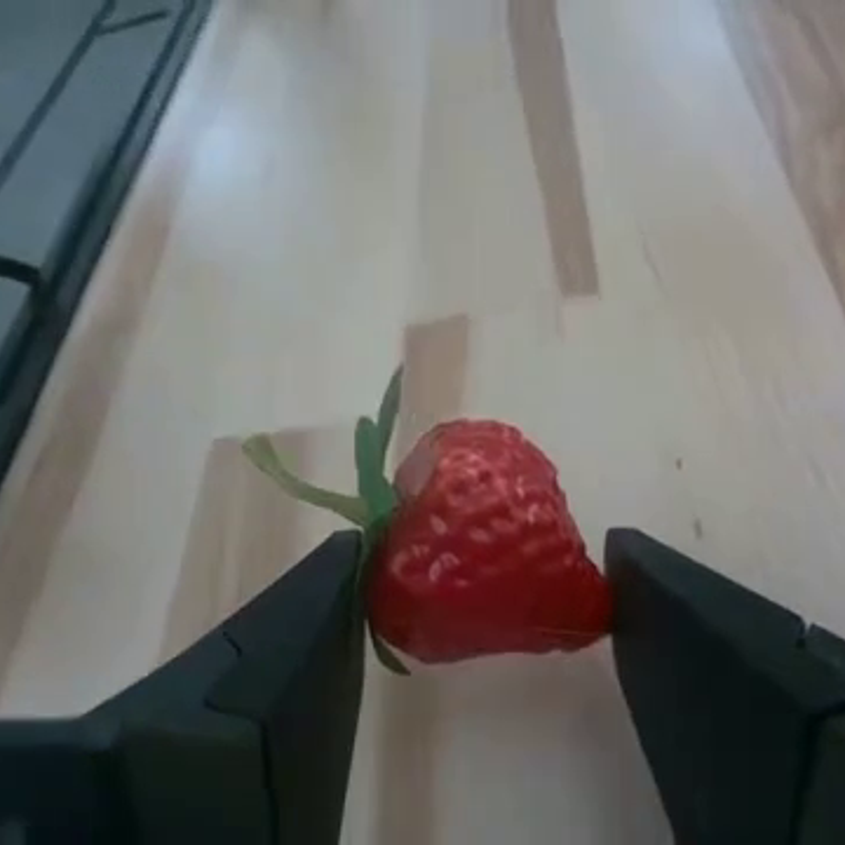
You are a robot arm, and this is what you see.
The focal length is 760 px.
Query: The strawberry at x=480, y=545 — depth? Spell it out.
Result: Ten centimetres
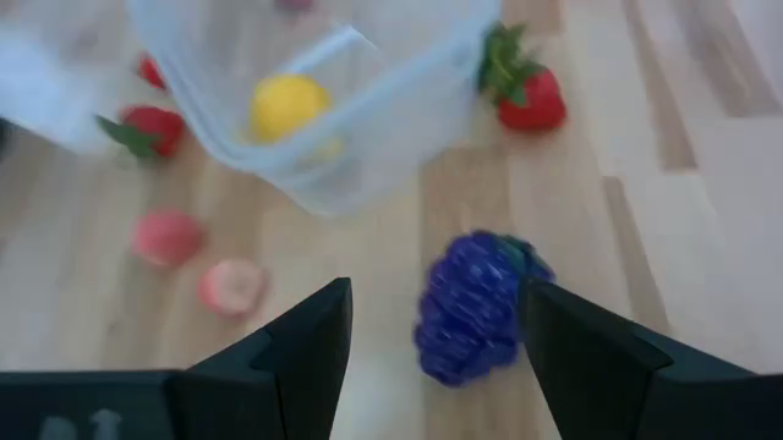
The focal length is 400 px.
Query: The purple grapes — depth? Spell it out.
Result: Fourteen centimetres
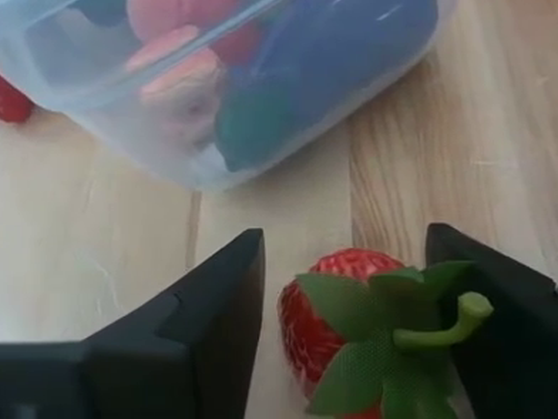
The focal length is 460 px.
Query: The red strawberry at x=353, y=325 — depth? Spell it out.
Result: Eight centimetres
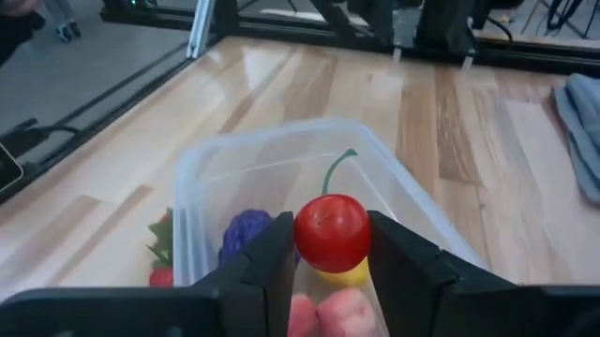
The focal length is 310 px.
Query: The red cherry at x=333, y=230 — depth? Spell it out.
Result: Nine centimetres
